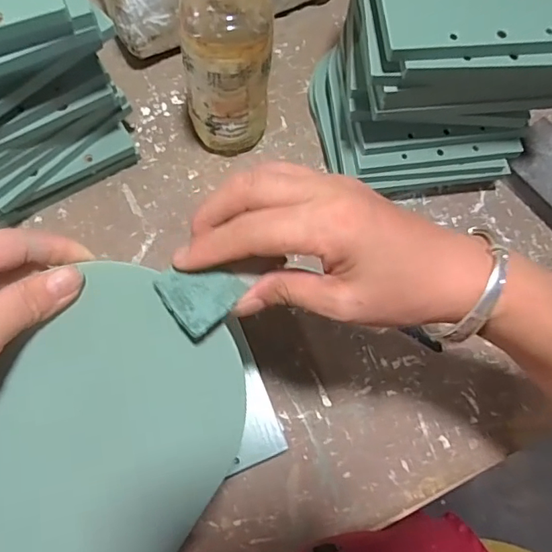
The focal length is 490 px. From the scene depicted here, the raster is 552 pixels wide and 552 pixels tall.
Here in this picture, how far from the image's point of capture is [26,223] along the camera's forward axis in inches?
18.31

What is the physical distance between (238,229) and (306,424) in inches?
10.03

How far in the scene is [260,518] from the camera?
1.327ft

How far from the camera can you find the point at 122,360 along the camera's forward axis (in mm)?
250

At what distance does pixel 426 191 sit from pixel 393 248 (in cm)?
29.4

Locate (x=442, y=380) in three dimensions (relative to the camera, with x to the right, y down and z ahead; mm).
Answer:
(144, 90, 437)

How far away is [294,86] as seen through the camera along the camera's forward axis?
1.686 ft

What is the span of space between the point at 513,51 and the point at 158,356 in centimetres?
29.7

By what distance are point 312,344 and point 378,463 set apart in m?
0.109

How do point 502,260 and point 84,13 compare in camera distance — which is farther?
point 84,13

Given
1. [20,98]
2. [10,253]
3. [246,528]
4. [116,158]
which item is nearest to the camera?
[10,253]

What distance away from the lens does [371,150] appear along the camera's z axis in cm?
41.6

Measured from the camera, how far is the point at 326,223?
0.211 meters

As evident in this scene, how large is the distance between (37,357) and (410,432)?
0.310 m

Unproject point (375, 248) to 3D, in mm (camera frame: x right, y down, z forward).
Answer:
(44, -12, 216)

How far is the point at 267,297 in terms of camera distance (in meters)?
0.243

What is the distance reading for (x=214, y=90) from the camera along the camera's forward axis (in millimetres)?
387

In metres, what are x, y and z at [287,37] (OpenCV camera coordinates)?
(0.012, -0.264, 0.531)

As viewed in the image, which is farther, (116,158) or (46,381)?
(116,158)

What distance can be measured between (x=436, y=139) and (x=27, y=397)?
36.3 centimetres

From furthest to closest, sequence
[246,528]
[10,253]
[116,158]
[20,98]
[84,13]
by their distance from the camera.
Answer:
[116,158]
[246,528]
[20,98]
[84,13]
[10,253]

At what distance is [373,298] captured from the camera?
0.226 metres

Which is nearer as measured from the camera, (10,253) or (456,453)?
(10,253)
